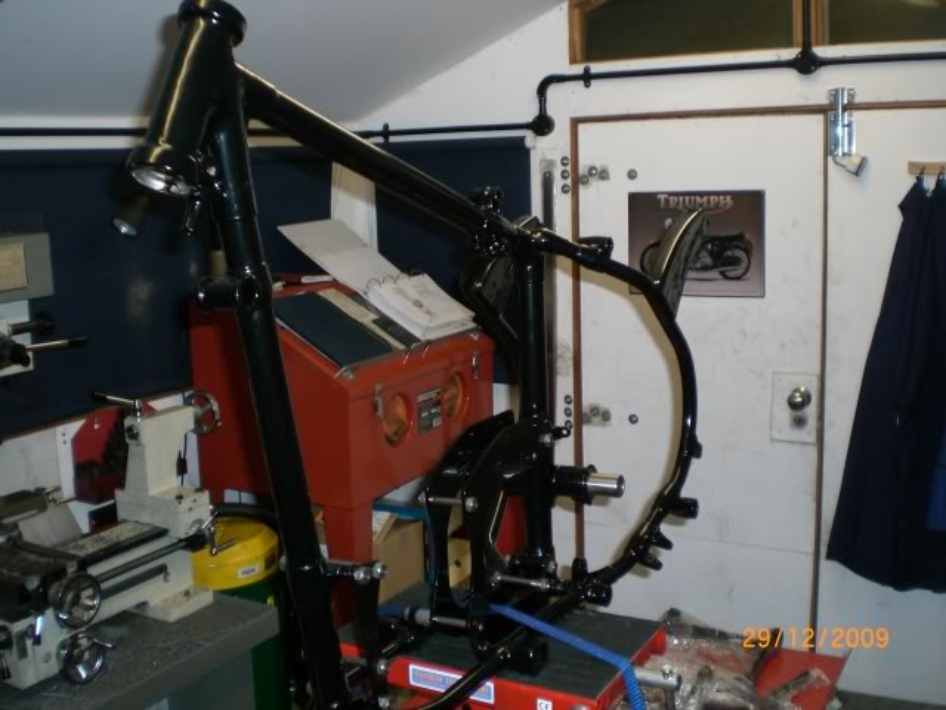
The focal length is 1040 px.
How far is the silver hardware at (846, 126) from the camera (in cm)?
274.6
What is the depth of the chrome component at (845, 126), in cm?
274.6
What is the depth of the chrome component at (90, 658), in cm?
192.2
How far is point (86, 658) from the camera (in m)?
1.875
